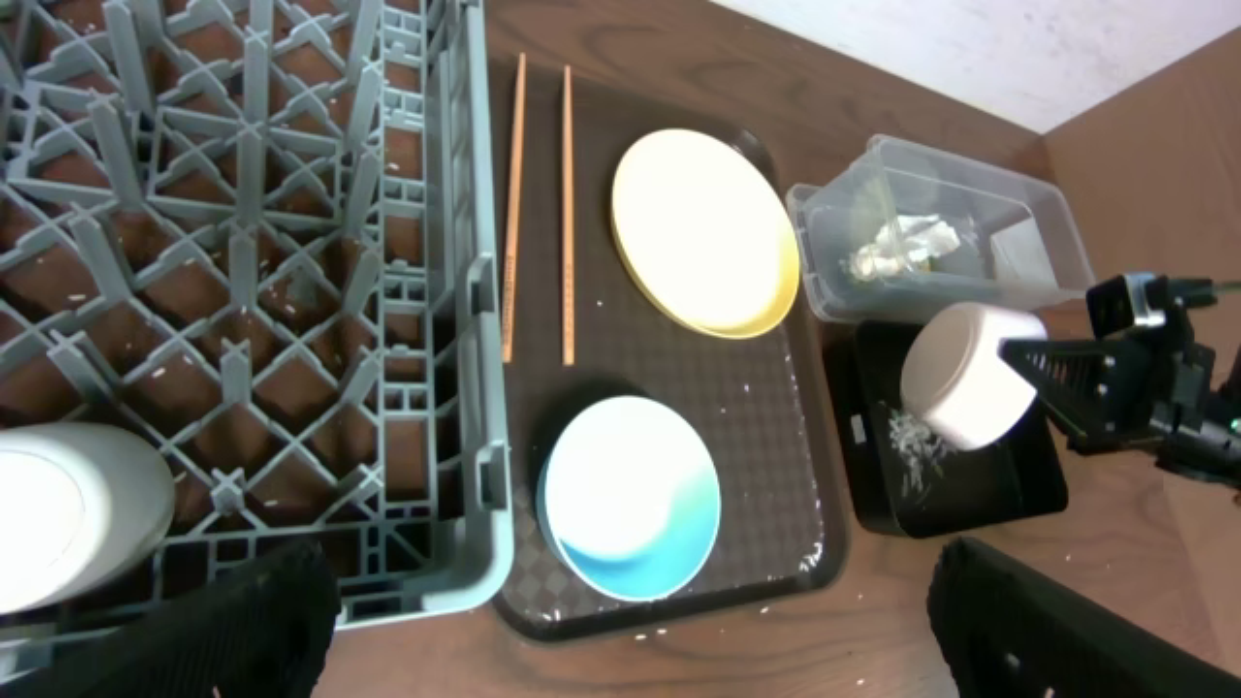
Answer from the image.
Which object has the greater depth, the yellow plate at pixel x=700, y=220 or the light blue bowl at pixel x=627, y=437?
The yellow plate

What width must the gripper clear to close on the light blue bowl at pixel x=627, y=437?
0.117m

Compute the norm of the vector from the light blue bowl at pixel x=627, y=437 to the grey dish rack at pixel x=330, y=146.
0.257m

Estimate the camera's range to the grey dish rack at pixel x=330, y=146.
0.378m

